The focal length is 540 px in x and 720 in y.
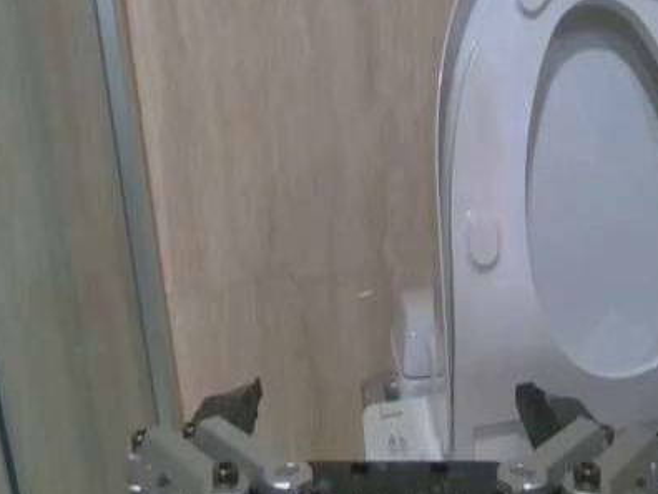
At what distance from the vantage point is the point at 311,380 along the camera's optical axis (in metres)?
0.957

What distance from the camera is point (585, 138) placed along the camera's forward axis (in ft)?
1.964

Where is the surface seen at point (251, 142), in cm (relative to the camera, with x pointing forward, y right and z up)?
(88.1, -12.5, 12.7)

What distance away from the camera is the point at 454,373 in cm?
55.9

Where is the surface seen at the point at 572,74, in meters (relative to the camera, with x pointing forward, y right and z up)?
(0.593, 0.276, 0.148)

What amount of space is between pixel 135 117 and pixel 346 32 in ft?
1.120

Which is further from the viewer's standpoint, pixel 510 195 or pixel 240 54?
pixel 240 54

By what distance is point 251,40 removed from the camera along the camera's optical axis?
0.848 meters

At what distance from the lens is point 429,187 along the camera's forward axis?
885 mm

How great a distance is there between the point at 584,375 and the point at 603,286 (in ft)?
0.344

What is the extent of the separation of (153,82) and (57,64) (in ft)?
0.539

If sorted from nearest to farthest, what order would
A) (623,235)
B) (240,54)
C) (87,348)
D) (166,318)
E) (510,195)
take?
(510,195)
(623,235)
(87,348)
(240,54)
(166,318)

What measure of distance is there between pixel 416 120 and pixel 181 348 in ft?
1.613

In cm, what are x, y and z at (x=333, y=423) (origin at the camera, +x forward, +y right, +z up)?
(97.2, 0.7, -23.5)

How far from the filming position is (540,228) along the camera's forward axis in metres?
0.608

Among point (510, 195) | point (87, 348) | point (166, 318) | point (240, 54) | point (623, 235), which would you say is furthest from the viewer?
point (166, 318)

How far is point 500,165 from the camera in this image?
1.801 ft

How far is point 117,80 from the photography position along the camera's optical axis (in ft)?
2.701

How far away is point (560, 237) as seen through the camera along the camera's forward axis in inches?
23.97

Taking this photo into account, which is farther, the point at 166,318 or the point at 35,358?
the point at 166,318

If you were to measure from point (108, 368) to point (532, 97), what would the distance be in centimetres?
64.6

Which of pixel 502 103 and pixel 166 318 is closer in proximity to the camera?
pixel 502 103

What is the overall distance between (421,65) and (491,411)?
1.480ft
